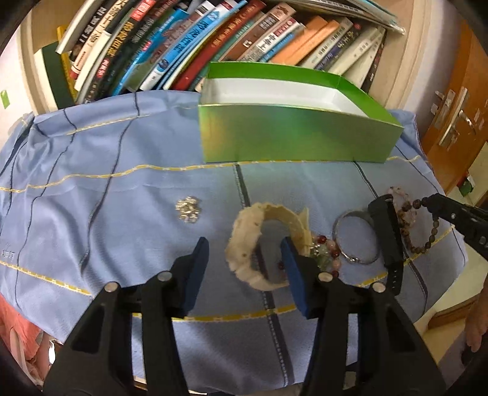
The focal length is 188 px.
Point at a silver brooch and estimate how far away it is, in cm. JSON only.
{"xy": [189, 209], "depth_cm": 16.7}
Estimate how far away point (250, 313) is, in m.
0.12
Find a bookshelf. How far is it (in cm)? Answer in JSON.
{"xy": [213, 39], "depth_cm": 24.6}
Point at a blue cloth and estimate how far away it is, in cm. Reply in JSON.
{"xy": [122, 213], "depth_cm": 16.2}
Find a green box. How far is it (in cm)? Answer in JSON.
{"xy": [293, 134], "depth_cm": 18.9}
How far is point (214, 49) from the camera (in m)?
0.26
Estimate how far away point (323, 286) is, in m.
0.07
